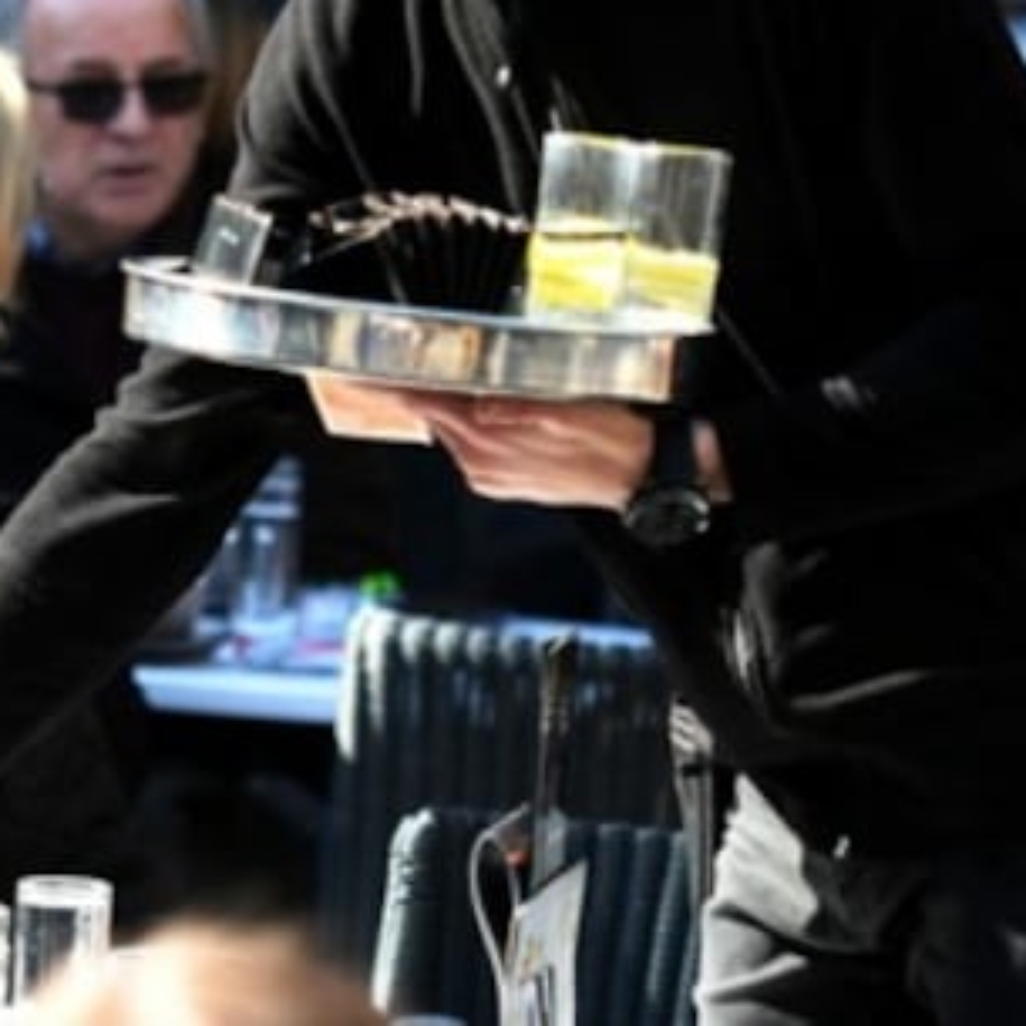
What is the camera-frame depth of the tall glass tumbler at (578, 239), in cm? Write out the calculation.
Opposite edges: (586, 133), (570, 323)
True span across the view ≈ 12.2 cm
Apparent span = √((586 - 570)² + (323 - 133)²) = 191 px
Focal length ≈ 10060 px
Distance from the camera = focal length · true span / apparent span = 10060 · 12.2 / 191 = 642.6 cm
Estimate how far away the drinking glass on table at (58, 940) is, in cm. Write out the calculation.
Opposite edges: (25, 876), (25, 1001)
True span across the view ≈ 9.2 cm
Apparent span = 1001 - 876 = 125 px
Distance from the camera = focal length · true span / apparent span = 10060 · 9.2 / 125 = 740.4 cm
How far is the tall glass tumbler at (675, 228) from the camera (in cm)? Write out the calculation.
Opposite edges: (685, 145), (666, 329)
True span across the view ≈ 11.7 cm
Apparent span = √((685 - 666)² + (329 - 145)²) = 185 px
Distance from the camera = focal length · true span / apparent span = 10060 · 11.7 / 185 = 636.2 cm
